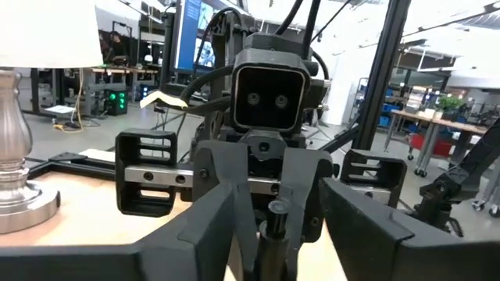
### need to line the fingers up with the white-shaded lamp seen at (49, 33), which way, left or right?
Left

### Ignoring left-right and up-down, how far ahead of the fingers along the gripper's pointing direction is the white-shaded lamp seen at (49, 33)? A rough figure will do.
About 26 centimeters

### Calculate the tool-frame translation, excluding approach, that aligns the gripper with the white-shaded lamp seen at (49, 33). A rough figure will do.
Left 28 centimeters, then up 8 centimeters

